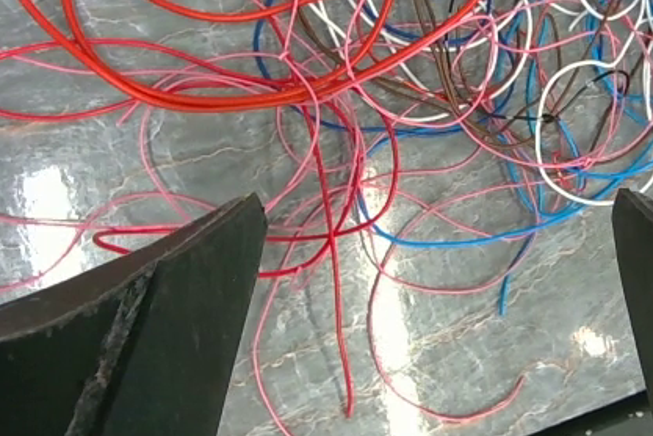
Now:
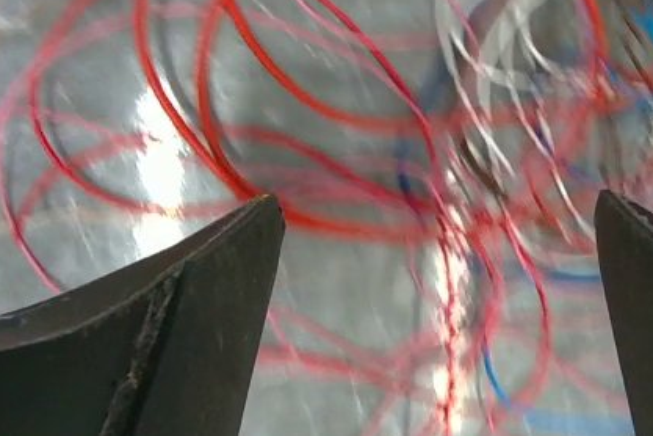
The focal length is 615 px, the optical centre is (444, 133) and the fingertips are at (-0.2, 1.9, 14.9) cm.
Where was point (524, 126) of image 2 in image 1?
[352, 6]
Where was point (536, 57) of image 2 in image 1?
out of view
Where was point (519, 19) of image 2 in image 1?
out of view
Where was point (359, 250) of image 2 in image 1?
[231, 124]
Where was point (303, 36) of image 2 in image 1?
out of view
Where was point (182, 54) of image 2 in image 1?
out of view
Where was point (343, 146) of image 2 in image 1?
[204, 44]
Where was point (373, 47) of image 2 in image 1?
out of view
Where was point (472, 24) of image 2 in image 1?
out of view
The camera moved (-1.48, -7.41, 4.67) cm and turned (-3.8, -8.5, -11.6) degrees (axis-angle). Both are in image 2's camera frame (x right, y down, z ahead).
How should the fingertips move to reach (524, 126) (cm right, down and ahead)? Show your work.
Match in image 1: (352, 6)
Lens distortion: small
With the camera's turn undone = (352, 6) rotated by (3.8, 8.5, 11.6) degrees = (474, -43)
Shift in y = -43 - 126 = -169 px
Pixels from centre = -43 - 133 = -176 px
Depth = (focal length * move down - pixels from centre * move ahead) / shift = (615 * (-7.41) - (-176) * 4.67) / (-169) = (-4557.15 - (-821.92)) / (-169) = -3735.23 / (-169) = 22.1 cm
Right of the camera = (x - centre x) * depth / focal length = (524 - 444) * 22.1 / 615 = 2.9 cm
Down from the camera = (y - centre y) * depth / focal length = (126 - 133) * 22.1 / 615 = -0.3 cm
From the fingertips = (right, down, depth) - fingertips = (2.9, -0.3, 22.1) - (-0.2, 1.9, 14.9) = (3.1, -2.2, 7.2) cm
Between the fingers? no
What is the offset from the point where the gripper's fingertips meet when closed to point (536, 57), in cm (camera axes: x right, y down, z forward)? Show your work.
Match in image 1: out of view, so can't triangulate
Estimated depth ≈ 22.4 cm
Right of the camera = (x - centre x) * depth / focal length = (536 - 444) * 22.4 / 615 = 3.4 cm
Down from the camera = (y - centre y) * depth / focal length = (57 - 133) * 22.4 / 615 = -2.8 cm
From the fingertips = (right, down, depth) - fingertips = (3.4, -2.8, 22.4) - (-0.2, 1.9, 14.9) = (3.6, -4.7, 7.5) cm
Between the fingers? no
